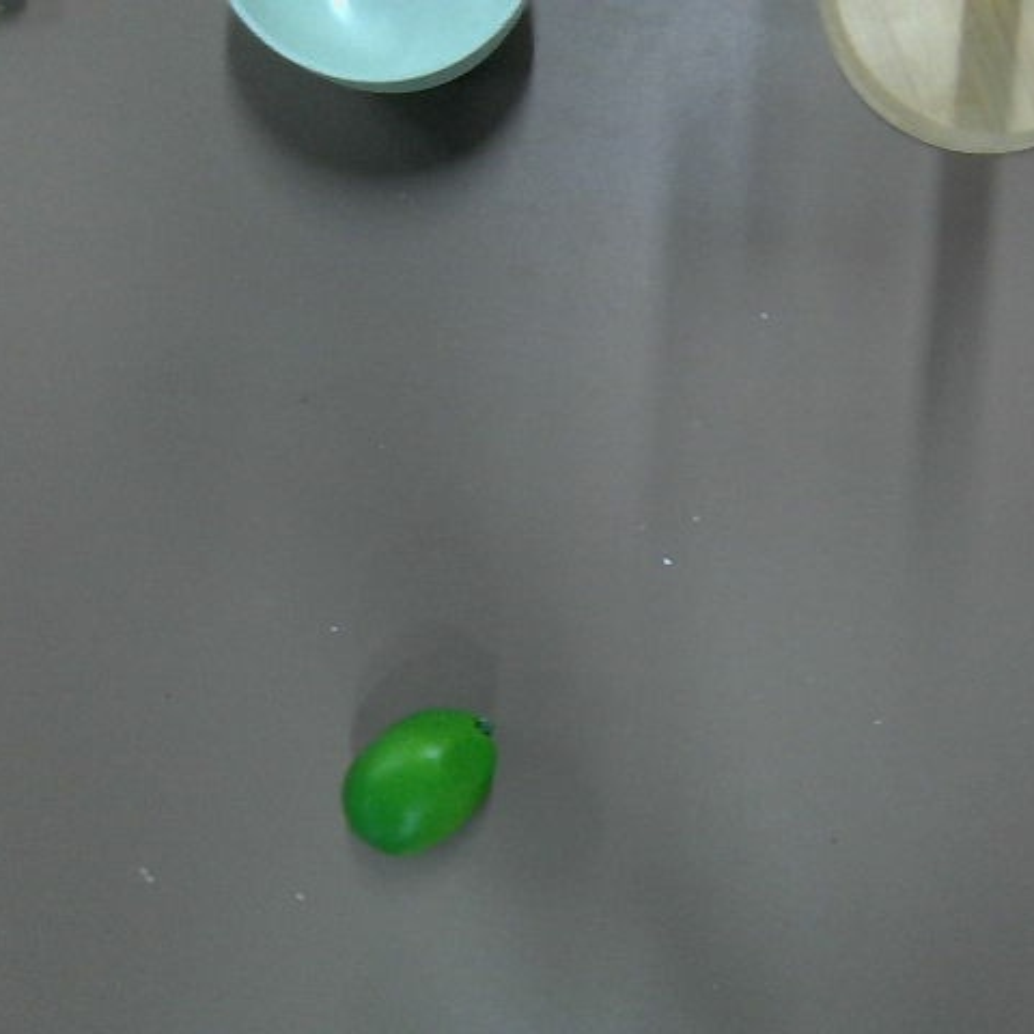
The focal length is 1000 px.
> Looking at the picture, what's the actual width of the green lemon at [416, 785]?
68 mm
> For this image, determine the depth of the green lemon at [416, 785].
409 mm
